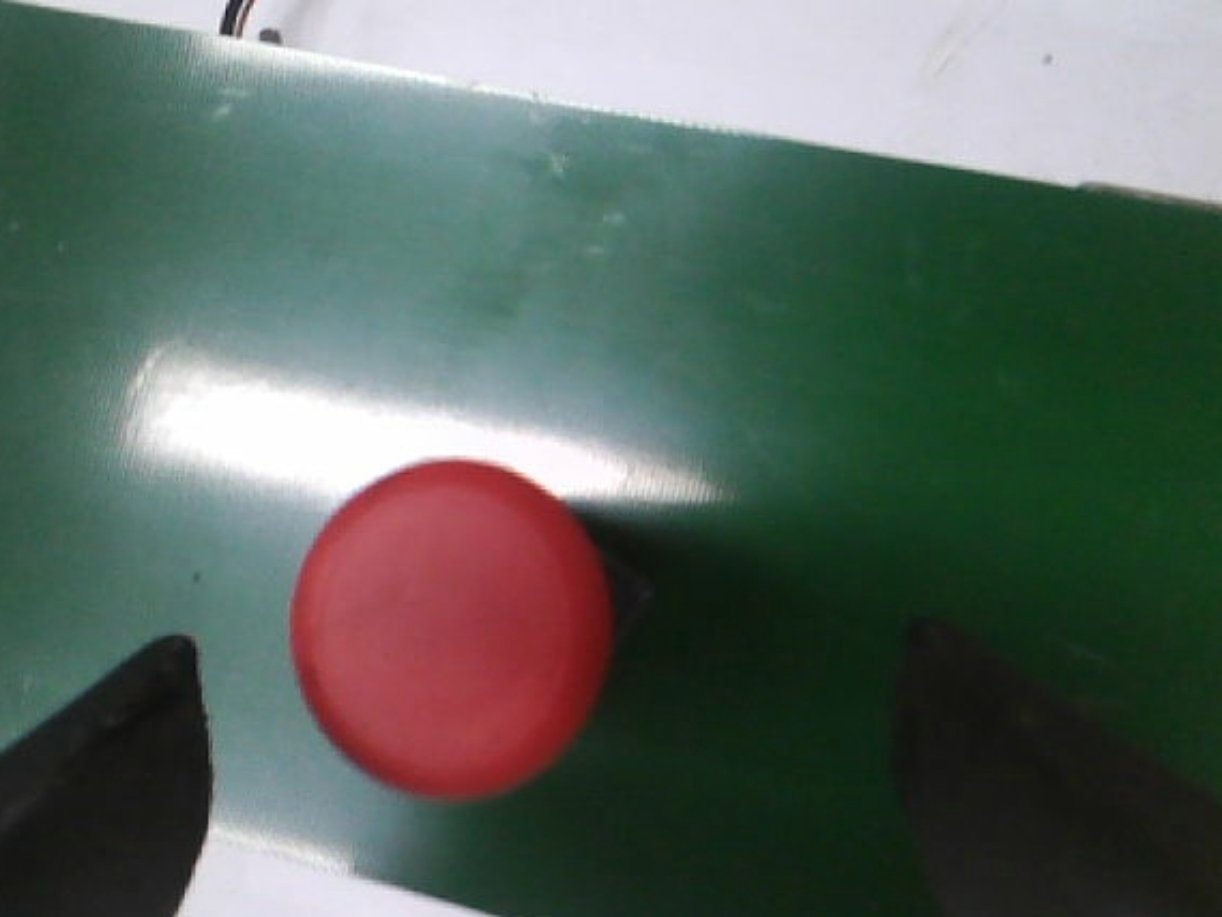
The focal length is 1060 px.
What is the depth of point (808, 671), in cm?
18.9
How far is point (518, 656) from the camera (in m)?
0.12
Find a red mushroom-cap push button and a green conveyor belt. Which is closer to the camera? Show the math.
Red mushroom-cap push button: at (452, 628), depth ≈ 11.9 cm
Green conveyor belt: at (724, 318), depth ≈ 19.8 cm
Compare the depths: 11.9 < 19.8
Closer to the camera: red mushroom-cap push button
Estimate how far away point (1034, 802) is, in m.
0.09
